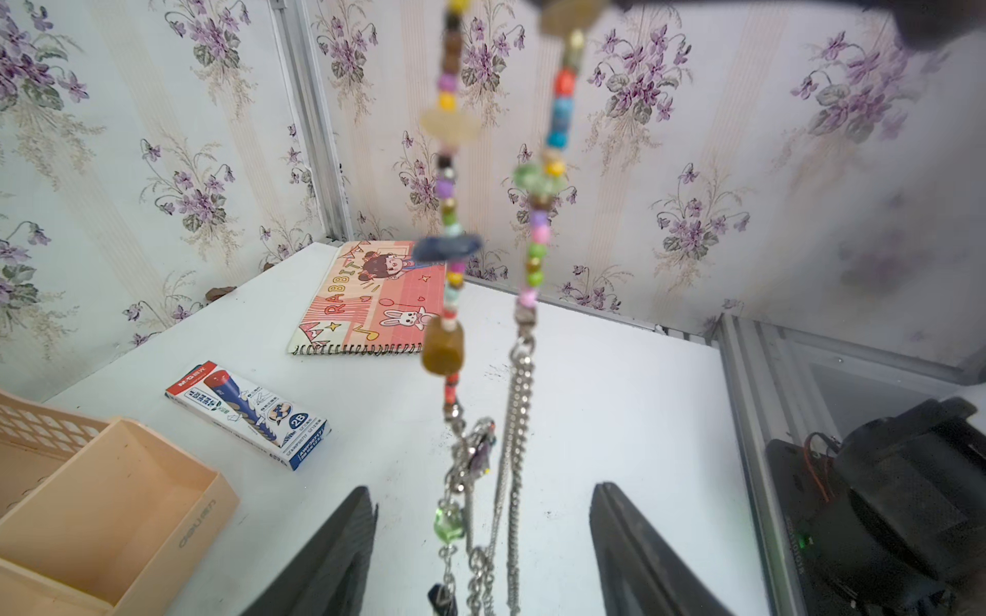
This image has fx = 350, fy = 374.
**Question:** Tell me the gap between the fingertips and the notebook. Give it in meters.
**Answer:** roughly 0.435 m

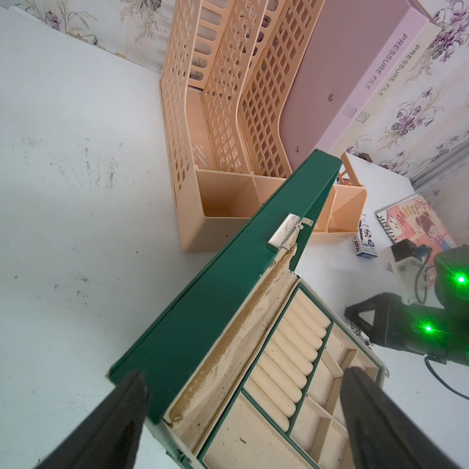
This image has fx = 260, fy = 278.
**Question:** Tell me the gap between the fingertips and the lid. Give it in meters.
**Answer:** roughly 0.041 m

